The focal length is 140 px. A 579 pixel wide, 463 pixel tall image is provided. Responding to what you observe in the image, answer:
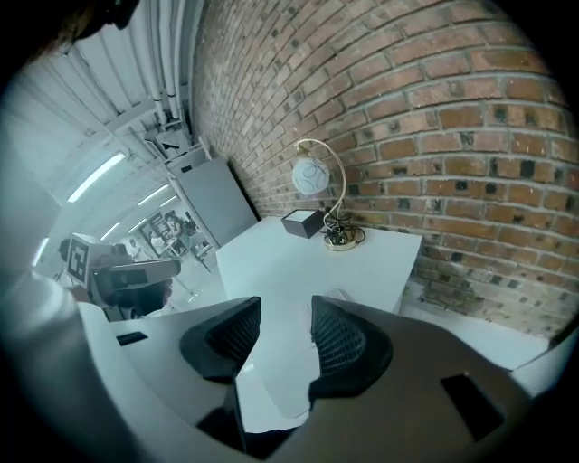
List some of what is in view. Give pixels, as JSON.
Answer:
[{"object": "calculator", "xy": [336, 295]}]

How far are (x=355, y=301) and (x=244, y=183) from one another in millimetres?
1379

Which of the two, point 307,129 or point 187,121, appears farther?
point 187,121

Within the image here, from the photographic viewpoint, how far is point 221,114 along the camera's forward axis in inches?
34.10

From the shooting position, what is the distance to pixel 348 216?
22.88 inches

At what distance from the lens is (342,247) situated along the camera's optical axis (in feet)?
1.563

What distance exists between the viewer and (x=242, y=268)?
0.700 metres

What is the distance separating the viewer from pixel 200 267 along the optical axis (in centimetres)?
292.2

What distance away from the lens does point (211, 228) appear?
1239mm

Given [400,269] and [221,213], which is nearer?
[400,269]

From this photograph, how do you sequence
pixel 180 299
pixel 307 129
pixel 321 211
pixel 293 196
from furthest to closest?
pixel 180 299
pixel 293 196
pixel 321 211
pixel 307 129

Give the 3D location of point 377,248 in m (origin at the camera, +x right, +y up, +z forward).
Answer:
(0.305, -0.065, 0.416)

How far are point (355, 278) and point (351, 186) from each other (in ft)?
1.094

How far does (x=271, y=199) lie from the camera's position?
3.570 ft

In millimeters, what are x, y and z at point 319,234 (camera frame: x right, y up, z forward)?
(154, -27, 652)

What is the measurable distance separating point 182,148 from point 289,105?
294.4 cm

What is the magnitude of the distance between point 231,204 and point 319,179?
3.701 feet

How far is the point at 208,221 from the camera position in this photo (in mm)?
1217
